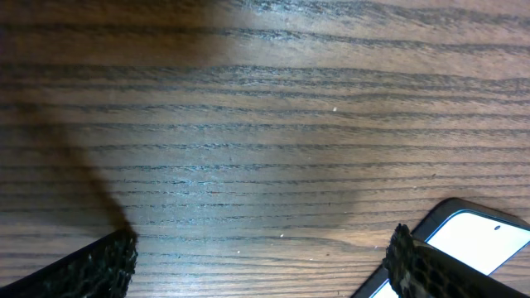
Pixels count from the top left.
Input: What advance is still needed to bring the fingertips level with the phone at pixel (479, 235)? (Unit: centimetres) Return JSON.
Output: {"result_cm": 3.2}
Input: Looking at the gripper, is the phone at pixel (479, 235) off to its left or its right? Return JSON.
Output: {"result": "right"}
